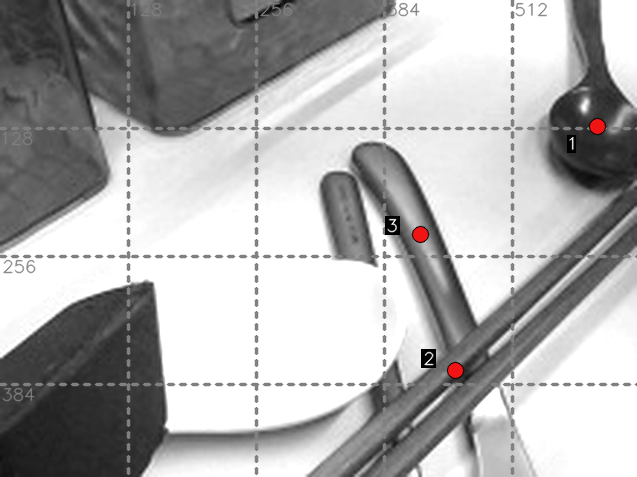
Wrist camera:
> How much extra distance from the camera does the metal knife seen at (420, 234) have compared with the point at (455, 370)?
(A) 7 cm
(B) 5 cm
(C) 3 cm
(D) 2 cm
B
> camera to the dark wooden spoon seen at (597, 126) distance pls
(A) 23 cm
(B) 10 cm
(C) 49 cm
A
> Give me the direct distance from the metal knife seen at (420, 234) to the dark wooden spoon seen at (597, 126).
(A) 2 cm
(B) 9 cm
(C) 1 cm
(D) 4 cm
B
